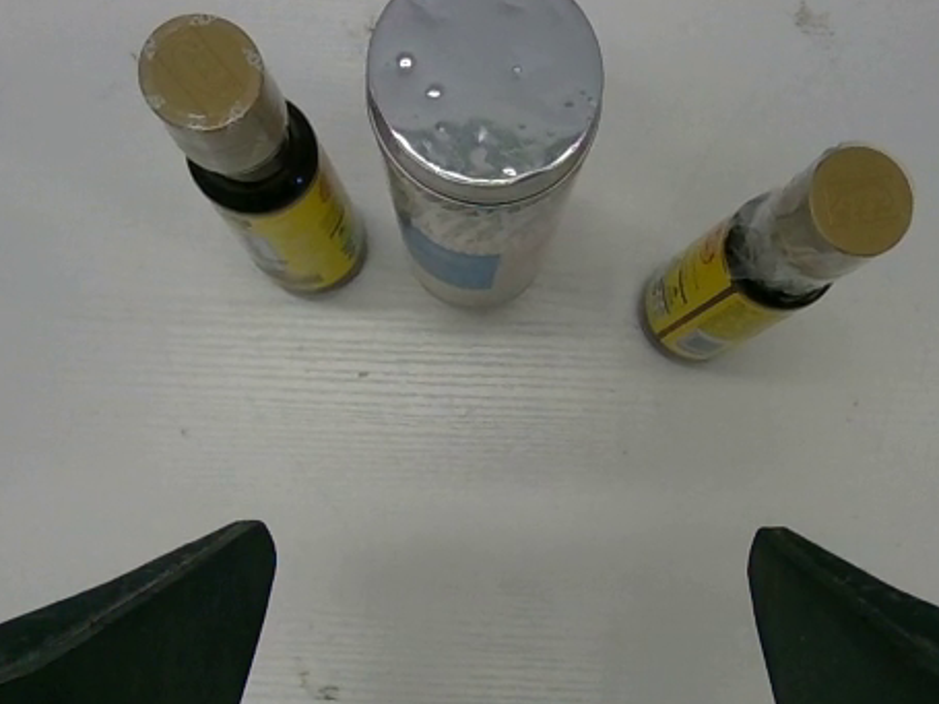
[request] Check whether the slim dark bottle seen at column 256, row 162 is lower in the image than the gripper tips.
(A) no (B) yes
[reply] A
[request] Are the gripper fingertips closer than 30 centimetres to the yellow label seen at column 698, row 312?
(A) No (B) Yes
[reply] B
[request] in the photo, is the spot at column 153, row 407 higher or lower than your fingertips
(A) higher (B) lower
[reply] A
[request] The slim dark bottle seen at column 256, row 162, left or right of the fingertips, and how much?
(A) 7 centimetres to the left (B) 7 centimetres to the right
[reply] A
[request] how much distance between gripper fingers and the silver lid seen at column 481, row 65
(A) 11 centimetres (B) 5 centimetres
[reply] A
